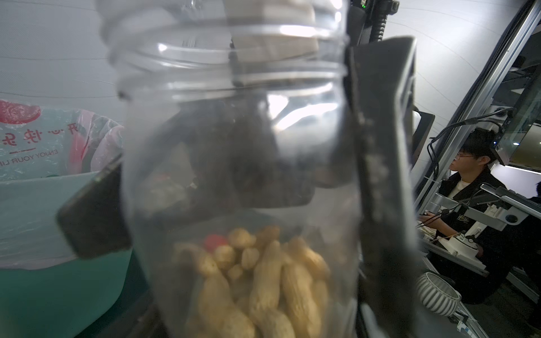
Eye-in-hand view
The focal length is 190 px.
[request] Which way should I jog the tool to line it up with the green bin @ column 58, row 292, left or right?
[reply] Left
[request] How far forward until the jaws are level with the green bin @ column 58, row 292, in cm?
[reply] 6.6 centimeters
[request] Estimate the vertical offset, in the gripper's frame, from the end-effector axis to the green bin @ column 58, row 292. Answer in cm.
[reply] 12.9 centimeters down
